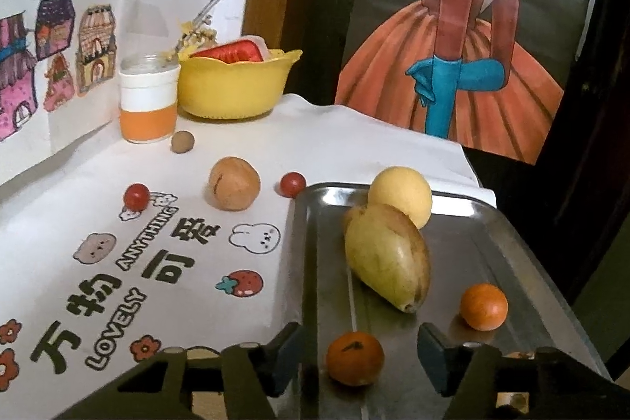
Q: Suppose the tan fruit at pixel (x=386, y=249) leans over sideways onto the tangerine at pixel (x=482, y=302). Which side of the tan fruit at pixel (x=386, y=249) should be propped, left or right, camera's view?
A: Right
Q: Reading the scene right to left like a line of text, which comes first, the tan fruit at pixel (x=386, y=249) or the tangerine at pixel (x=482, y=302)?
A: The tangerine
